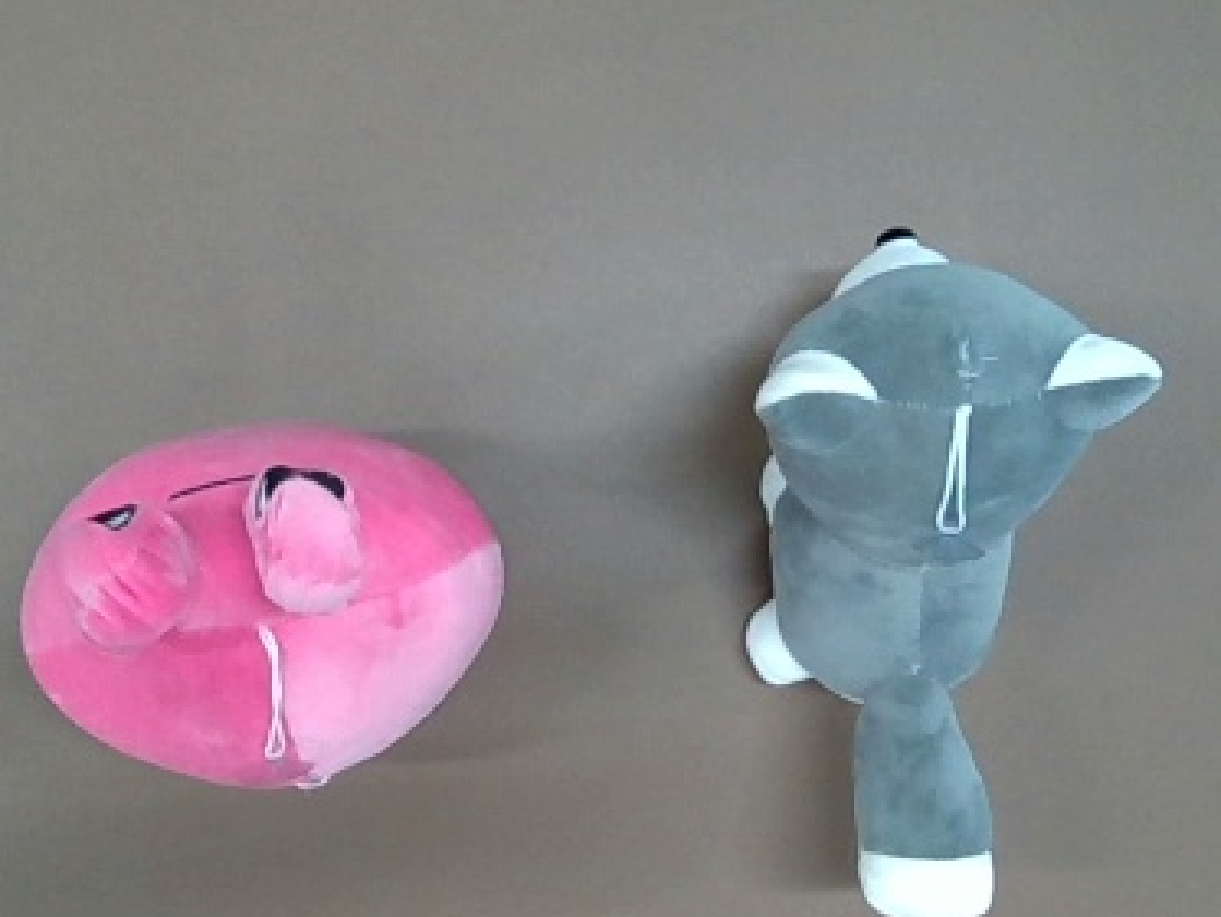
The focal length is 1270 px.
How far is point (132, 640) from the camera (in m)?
0.416
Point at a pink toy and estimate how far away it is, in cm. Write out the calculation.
Position in the image: (256, 604)
Edges: (24, 595), (495, 614)
Span in pixels = sqrt((495 - 24)^2 + (614 - 595)^2) = 471 px
Real span ≈ 18.0 cm
Distance = focal length * real span / span in pixels = 1270 * 18.0 / 471 = 48.5 cm
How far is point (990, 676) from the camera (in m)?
0.604
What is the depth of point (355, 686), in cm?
47.4
